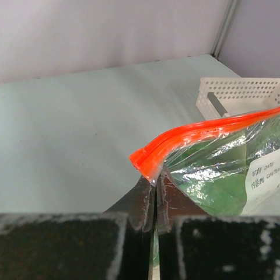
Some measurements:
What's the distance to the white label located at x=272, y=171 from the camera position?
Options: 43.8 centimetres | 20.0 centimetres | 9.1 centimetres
20.0 centimetres
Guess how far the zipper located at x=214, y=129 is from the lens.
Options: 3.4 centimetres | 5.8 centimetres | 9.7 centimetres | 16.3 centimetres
16.3 centimetres
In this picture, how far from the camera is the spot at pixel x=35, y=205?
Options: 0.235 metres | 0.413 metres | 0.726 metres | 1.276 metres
0.413 metres
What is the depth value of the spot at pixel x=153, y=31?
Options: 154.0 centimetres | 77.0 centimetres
77.0 centimetres
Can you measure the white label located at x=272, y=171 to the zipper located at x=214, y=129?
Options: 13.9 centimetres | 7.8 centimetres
7.8 centimetres
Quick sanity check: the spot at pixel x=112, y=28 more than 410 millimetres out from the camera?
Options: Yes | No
Yes
